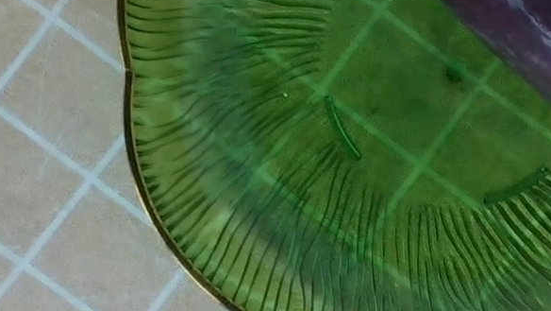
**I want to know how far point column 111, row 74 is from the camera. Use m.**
About 0.324 m.

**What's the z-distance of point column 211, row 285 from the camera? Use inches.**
About 11.1 in.

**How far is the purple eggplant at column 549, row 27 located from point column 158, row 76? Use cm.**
About 13.6 cm.

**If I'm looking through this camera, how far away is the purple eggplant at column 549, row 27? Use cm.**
About 29.1 cm.

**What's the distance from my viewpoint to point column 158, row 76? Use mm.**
About 304 mm.

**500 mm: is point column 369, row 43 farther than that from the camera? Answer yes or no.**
No.

